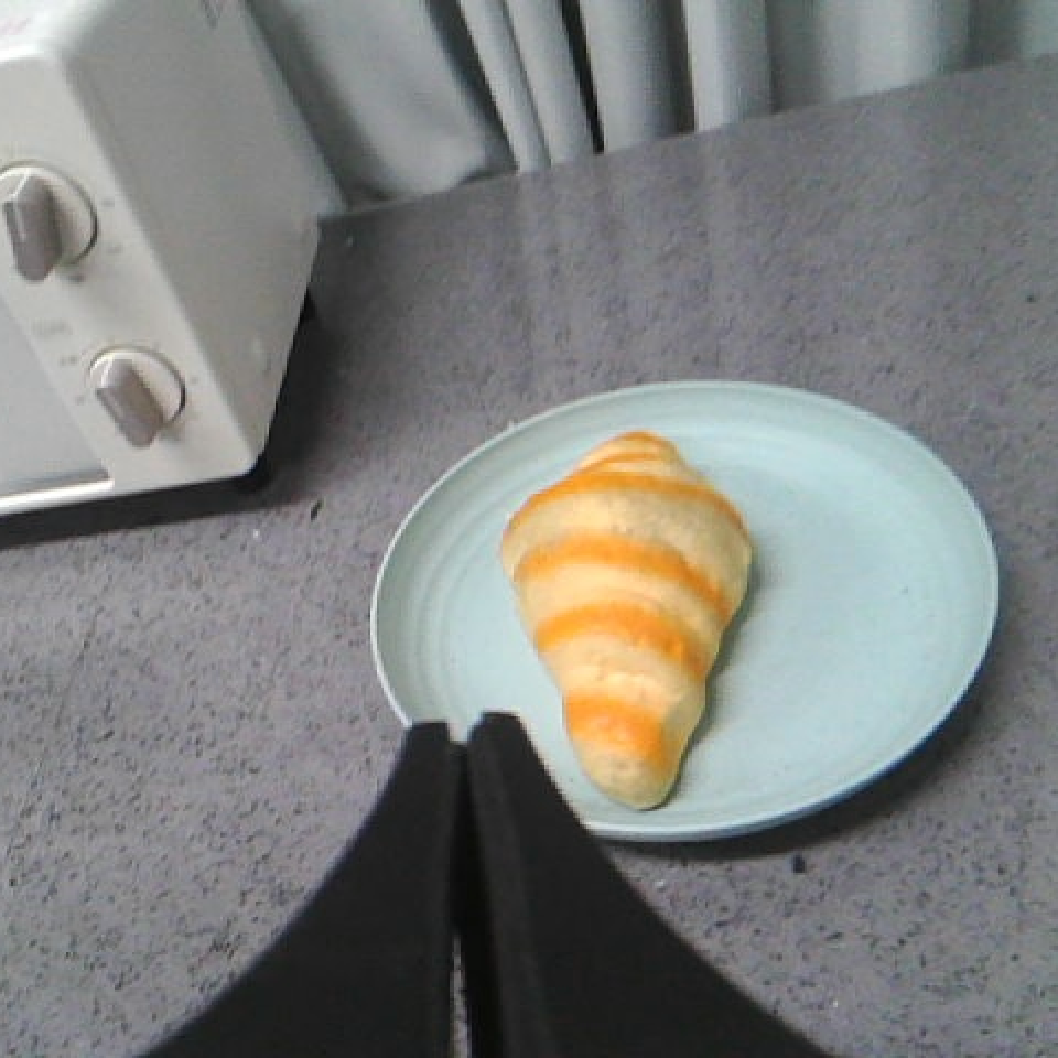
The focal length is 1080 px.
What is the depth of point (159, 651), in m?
0.42
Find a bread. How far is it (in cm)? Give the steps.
Pixel: (627, 560)
Edge pixels: (542, 659), (746, 576)
Size in the image = √((746 - 542)² + (659 - 576)²) = 220 px
Physical size ≈ 7.2 cm
Depth = focal length · physical size / size in the image = 1080 · 7.2 / 220 = 35.3 cm
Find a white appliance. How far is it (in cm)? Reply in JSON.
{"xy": [38, 210], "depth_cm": 37.0}
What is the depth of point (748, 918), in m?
0.29
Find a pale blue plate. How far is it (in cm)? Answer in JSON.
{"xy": [860, 633], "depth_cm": 34.6}
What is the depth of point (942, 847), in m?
0.29
